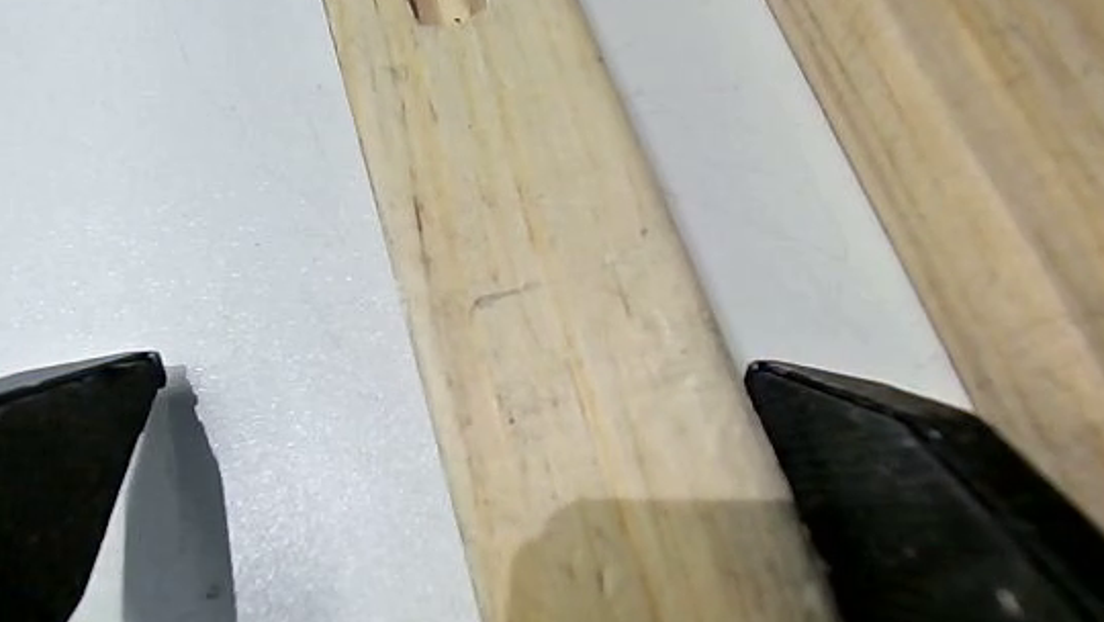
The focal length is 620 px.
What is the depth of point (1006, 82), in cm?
10.9
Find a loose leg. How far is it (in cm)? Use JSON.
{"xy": [530, 336], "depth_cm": 7.4}
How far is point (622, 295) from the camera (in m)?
0.075
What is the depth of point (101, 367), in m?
0.083
